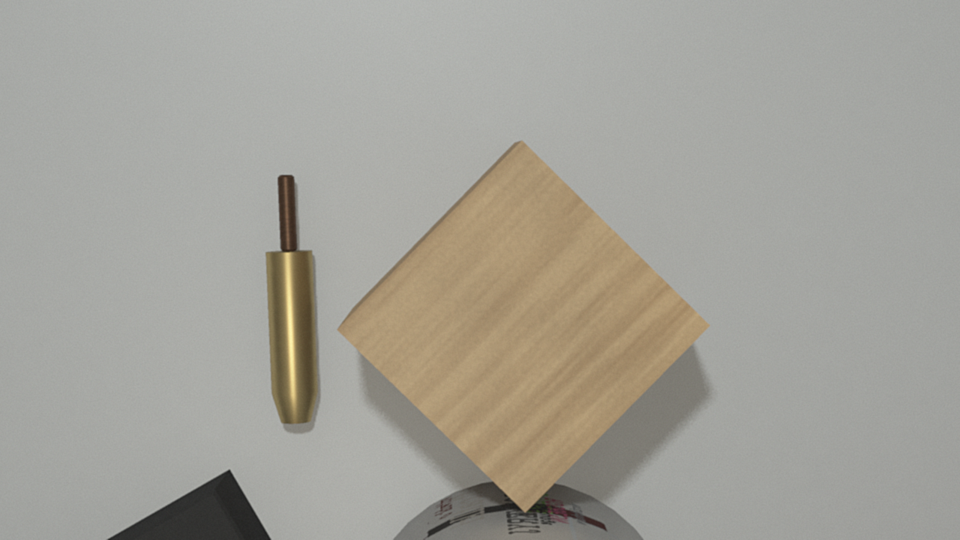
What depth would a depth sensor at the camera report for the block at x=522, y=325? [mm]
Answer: 368mm
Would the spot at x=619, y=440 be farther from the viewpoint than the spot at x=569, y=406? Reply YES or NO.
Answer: YES
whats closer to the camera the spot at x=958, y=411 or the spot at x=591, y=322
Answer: the spot at x=591, y=322
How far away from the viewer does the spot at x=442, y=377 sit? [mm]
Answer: 368mm
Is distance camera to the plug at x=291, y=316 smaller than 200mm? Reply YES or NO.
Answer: NO
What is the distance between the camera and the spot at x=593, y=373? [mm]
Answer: 368mm
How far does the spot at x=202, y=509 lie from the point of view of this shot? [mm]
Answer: 398mm
